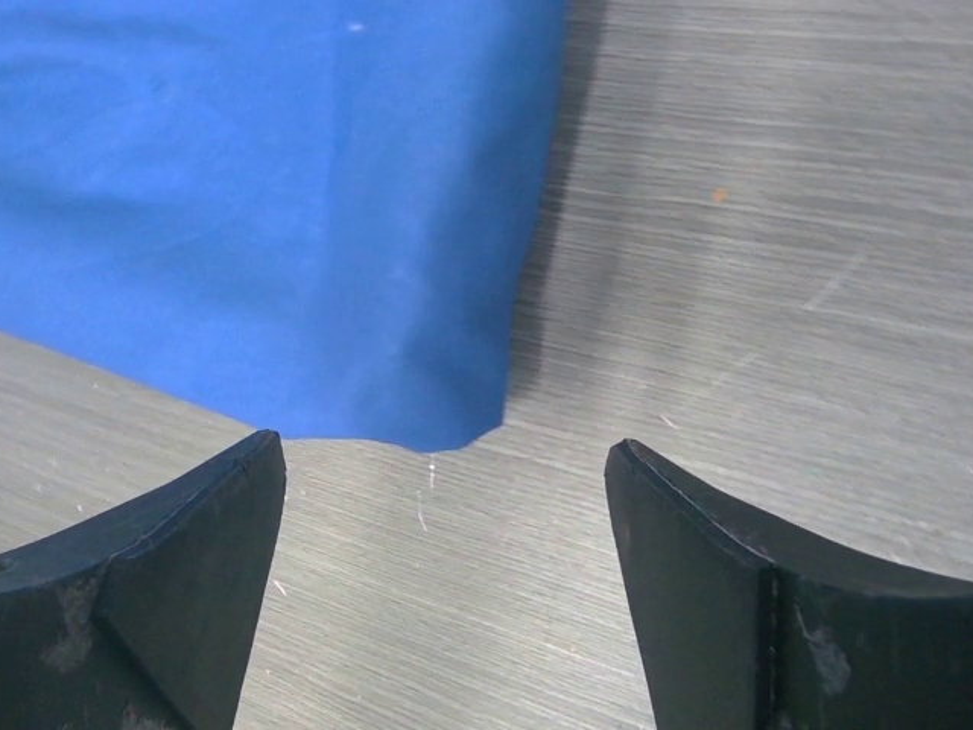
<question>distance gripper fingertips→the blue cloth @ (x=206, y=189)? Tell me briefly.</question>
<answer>6.7 inches, roughly.</answer>
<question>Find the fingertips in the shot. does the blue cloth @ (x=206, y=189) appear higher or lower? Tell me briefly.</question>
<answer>In the shot, the blue cloth @ (x=206, y=189) appears higher than the fingertips.</answer>
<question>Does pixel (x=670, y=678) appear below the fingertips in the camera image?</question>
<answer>Yes.</answer>
